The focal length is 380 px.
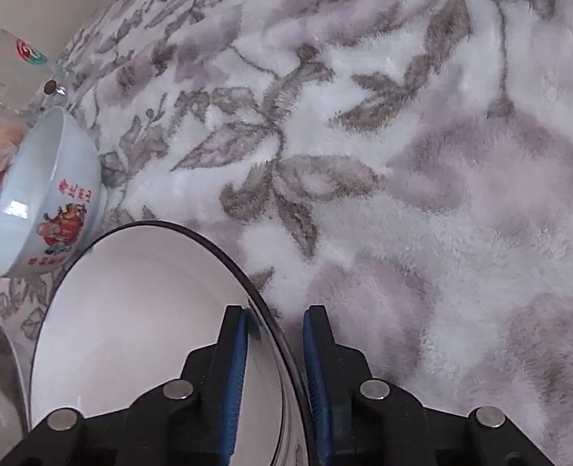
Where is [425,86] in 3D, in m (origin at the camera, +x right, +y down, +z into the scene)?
(0.052, -0.054, 0.128)

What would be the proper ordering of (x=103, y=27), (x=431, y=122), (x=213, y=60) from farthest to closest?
(x=103, y=27), (x=213, y=60), (x=431, y=122)

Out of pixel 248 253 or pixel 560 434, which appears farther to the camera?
pixel 248 253

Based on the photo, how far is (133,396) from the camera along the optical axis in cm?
16.0

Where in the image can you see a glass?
[9,69]

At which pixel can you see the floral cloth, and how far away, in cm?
[449,182], 11.4 cm

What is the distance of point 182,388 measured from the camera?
7.8 cm

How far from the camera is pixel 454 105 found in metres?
0.12

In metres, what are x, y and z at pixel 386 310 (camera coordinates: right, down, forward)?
(0.031, 0.024, 0.115)

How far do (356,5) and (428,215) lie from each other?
0.365 feet

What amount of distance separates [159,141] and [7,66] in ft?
0.84

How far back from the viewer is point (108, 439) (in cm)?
6.5

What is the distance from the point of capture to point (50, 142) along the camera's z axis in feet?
0.74

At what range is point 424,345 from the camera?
10.5cm

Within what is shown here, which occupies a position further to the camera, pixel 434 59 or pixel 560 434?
pixel 434 59

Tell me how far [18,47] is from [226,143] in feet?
1.04

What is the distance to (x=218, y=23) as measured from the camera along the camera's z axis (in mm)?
215

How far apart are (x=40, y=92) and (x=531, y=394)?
0.45 meters

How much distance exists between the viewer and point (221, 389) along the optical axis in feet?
0.27
